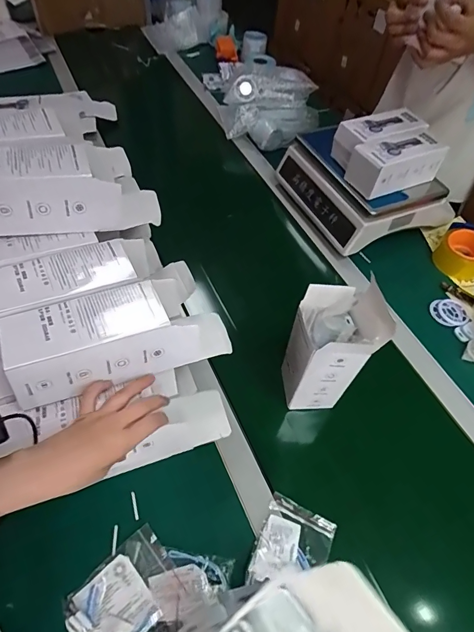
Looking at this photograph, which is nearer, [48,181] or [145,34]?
[48,181]

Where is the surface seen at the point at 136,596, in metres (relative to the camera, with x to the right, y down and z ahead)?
(-0.113, 0.316, 0.442)

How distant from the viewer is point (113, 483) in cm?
51.4

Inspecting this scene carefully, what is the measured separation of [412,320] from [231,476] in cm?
42.6

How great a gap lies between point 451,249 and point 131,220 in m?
0.621

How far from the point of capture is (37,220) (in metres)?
0.461

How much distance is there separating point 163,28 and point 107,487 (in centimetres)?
136.6

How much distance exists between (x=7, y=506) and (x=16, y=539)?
0.173 meters

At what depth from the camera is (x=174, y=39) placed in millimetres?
1241

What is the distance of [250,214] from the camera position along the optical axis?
0.979m

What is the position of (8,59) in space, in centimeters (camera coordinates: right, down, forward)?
(-68.4, -77.0, 117.6)

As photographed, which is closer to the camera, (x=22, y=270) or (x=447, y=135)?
(x=22, y=270)

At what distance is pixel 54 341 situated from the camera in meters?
0.392

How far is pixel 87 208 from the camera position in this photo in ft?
1.556

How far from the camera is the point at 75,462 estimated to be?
358 mm

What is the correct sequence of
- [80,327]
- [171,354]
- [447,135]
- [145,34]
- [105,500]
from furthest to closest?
1. [145,34]
2. [447,135]
3. [105,500]
4. [171,354]
5. [80,327]

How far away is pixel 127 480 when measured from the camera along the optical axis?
0.521 meters

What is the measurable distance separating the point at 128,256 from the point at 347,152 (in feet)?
1.523

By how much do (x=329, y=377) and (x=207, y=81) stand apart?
0.986 meters

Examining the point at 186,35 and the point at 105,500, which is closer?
the point at 105,500

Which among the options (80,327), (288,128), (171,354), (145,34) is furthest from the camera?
(145,34)

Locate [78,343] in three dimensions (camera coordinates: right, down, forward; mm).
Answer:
(-159, 28, 394)

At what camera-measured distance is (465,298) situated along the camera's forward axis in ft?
2.395
